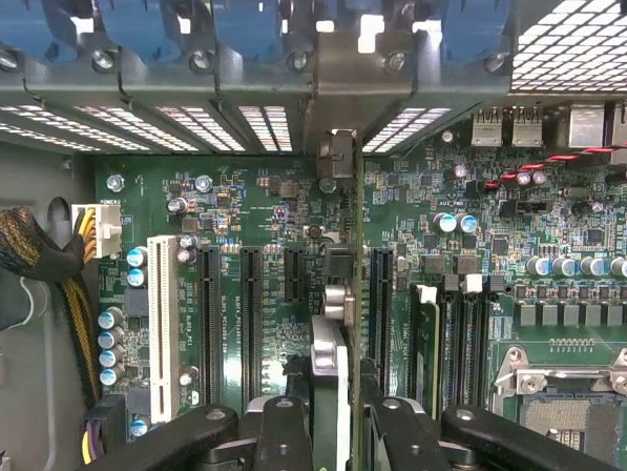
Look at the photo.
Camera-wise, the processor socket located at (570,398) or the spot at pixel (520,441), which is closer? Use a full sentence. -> Of the processor socket located at (570,398) and the spot at pixel (520,441), the camera is closer to the spot at pixel (520,441).
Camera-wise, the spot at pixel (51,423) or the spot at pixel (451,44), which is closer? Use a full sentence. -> Of the spot at pixel (51,423) and the spot at pixel (451,44), the camera is closer to the spot at pixel (451,44).
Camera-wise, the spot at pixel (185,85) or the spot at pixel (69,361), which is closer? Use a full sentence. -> Of the spot at pixel (185,85) and the spot at pixel (69,361), the camera is closer to the spot at pixel (185,85).
